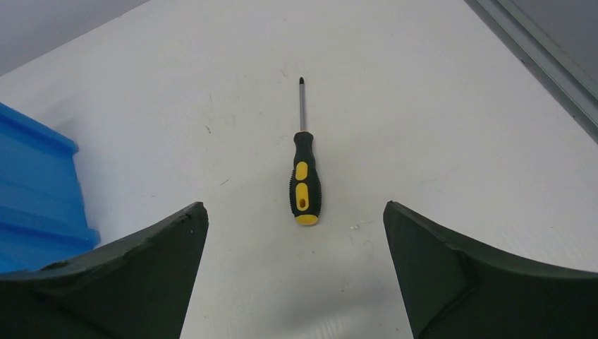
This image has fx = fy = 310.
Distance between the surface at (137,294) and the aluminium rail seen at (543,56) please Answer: About 33.5cm
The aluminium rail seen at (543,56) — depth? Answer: About 25.8cm
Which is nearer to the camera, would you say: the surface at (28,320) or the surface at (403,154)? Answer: The surface at (28,320)
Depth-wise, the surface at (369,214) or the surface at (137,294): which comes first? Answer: The surface at (137,294)
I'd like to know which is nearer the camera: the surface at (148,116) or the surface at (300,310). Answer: The surface at (300,310)
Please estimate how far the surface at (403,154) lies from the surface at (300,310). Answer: About 14.9cm
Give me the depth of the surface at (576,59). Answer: About 24.9cm
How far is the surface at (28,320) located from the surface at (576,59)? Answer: About 35.9cm
